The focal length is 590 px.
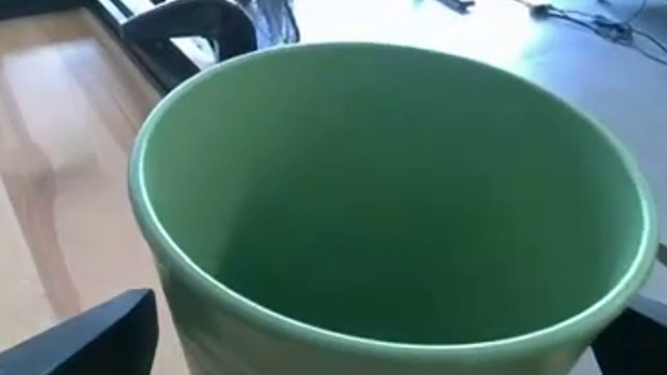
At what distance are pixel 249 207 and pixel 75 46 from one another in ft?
1.07

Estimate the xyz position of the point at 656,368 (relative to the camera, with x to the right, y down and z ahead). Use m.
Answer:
(0.049, 0.027, 0.088)

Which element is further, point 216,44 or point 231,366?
point 216,44

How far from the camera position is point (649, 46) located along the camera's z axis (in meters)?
2.65

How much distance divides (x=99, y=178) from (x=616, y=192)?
0.25 m

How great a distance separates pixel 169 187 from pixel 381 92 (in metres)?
0.05

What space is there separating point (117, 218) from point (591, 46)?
2.70 m

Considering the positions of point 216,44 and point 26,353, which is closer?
point 26,353

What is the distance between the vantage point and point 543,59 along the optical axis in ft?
8.03

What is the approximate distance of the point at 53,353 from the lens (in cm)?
7.6

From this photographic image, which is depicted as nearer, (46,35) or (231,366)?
(231,366)

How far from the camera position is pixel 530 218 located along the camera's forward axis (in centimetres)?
11.3

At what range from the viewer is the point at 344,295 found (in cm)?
14.4

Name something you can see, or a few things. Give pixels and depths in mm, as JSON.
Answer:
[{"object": "green cup", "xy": [390, 247], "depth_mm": 137}]

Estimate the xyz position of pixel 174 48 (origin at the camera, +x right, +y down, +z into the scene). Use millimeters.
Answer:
(-96, -84, 361)

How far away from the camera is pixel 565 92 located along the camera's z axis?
88.29 inches

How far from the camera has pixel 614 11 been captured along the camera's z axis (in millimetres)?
2870

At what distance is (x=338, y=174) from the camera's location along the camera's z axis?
129mm
